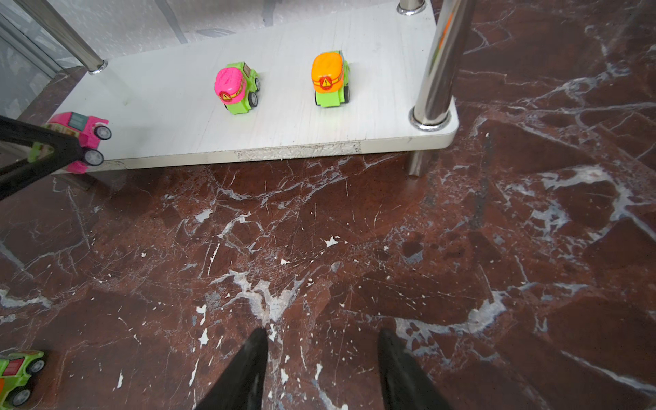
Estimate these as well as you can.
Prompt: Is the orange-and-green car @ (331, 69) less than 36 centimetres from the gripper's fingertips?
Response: yes

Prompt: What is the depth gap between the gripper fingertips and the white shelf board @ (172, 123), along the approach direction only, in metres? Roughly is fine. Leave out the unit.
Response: 0.21

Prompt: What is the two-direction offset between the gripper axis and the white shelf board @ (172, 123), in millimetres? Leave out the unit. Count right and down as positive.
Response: (-160, -50)

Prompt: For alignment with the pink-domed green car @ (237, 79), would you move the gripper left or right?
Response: left

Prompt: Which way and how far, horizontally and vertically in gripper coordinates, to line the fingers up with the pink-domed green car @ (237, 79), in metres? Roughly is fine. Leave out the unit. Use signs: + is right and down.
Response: (-0.07, -0.09)

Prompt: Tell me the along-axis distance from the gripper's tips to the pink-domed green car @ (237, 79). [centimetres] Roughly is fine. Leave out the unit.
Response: 18

